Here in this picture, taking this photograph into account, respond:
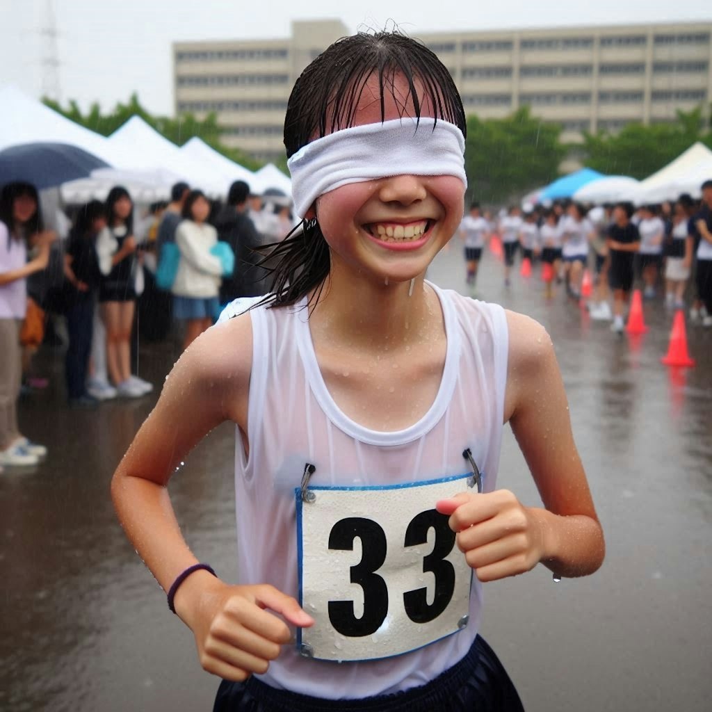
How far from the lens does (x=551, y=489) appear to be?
5.77ft

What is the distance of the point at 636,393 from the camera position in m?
8.91

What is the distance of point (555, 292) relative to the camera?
19.5 metres

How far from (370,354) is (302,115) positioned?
432 millimetres

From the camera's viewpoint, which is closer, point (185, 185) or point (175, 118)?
point (185, 185)

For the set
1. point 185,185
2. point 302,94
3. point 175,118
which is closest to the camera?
point 302,94

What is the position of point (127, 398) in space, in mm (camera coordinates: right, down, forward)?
(-2110, 395, 8578)

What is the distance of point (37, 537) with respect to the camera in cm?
511

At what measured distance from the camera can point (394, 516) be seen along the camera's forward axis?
159cm

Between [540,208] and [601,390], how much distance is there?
19.4 metres

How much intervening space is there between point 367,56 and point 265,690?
3.66ft

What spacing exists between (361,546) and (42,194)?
10599mm

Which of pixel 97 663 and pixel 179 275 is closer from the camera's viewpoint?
pixel 97 663

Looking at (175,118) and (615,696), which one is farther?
(175,118)

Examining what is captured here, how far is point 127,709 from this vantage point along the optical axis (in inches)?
134

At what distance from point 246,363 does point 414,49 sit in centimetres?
60

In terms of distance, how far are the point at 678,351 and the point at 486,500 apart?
31.9 feet

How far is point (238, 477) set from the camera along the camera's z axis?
5.63 feet

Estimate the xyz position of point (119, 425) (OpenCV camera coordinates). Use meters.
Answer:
(-1.92, 0.56, 7.55)

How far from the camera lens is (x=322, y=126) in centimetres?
152

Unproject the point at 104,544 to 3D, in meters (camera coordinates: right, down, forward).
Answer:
(-1.36, 1.02, 5.02)

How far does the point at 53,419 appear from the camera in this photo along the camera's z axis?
788 centimetres

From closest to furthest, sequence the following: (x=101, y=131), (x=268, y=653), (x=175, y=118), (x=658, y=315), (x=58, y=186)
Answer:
1. (x=268, y=653)
2. (x=58, y=186)
3. (x=658, y=315)
4. (x=101, y=131)
5. (x=175, y=118)
